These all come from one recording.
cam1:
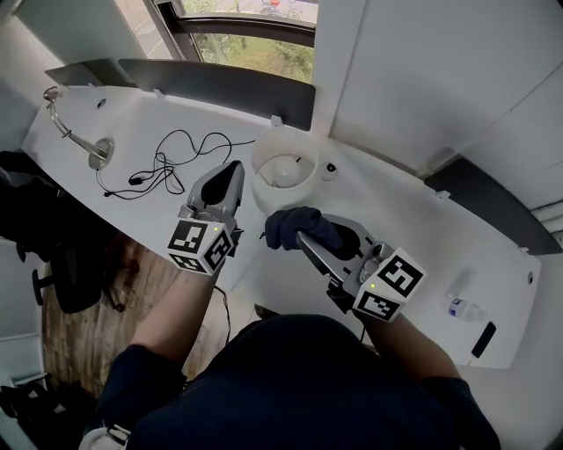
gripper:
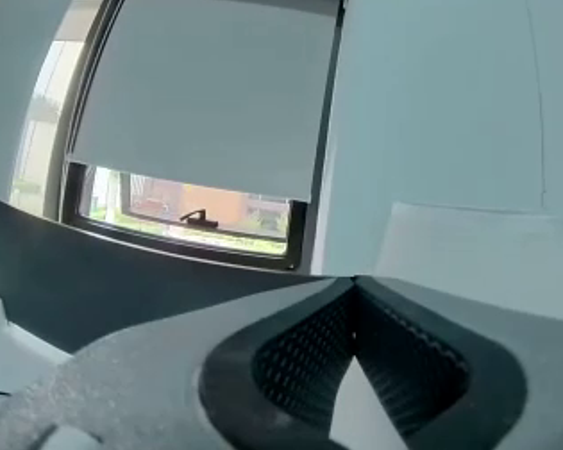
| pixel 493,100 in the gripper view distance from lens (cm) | 42 |
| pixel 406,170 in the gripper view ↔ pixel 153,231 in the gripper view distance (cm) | 98 |
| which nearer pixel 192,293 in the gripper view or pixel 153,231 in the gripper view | pixel 192,293 in the gripper view |
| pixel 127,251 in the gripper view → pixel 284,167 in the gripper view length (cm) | 39 |
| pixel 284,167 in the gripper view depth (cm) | 67 |
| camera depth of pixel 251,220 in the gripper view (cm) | 105 |
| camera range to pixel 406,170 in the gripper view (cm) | 46 |
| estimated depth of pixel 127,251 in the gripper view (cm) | 43 |
